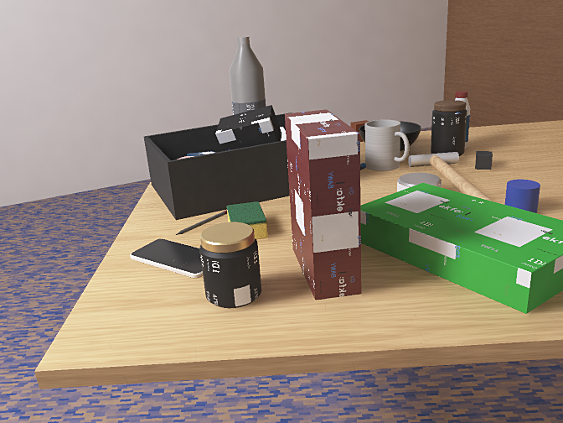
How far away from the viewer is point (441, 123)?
1283mm

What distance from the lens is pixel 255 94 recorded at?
1.33 metres

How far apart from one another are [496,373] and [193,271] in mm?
1419

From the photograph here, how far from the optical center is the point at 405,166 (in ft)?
4.17

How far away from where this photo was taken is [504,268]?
2.249 ft

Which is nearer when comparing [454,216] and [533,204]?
[454,216]

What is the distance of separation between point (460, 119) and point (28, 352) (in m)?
1.84

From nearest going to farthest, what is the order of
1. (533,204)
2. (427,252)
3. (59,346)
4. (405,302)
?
(59,346), (405,302), (427,252), (533,204)

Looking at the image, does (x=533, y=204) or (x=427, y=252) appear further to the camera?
(x=533, y=204)

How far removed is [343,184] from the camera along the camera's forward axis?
26.79 inches

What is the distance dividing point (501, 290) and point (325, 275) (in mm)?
226

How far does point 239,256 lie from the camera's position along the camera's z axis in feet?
2.29

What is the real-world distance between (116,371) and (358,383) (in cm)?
134.3

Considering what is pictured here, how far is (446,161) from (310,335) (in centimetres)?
73.7

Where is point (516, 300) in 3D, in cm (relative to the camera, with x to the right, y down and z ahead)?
(29.6, 11.3, 68.5)

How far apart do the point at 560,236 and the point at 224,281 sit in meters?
0.46

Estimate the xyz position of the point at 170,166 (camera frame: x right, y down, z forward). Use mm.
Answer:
(-213, -86, 1005)

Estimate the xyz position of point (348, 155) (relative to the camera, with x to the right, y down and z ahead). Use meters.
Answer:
(0.084, -0.070, 0.668)

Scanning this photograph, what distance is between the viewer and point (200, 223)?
3.302 feet

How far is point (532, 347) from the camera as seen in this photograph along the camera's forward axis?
24.97 inches

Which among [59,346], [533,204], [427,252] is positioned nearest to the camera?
[59,346]

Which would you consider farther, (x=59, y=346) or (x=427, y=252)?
(x=427, y=252)

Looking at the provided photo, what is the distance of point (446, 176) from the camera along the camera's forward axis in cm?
114.3
